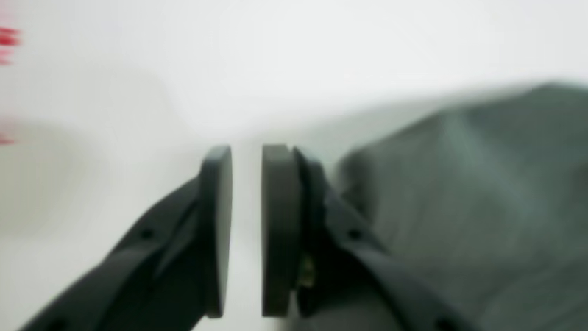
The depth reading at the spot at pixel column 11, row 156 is 15.0 cm.
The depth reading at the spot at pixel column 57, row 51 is 15.9 cm.
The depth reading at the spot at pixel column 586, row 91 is 20.3 cm.
